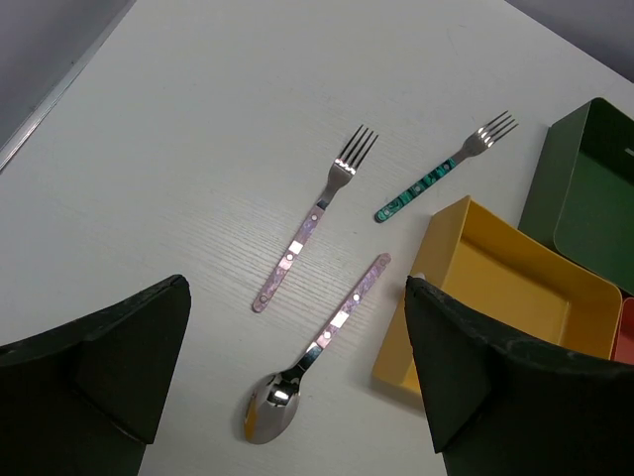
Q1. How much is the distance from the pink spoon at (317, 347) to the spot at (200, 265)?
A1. Around 5.1 inches.

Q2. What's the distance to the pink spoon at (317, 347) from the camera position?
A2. Around 14.0 inches.

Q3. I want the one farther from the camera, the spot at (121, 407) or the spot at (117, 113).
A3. The spot at (117, 113).

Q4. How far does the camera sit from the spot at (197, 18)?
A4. Around 16.0 inches.

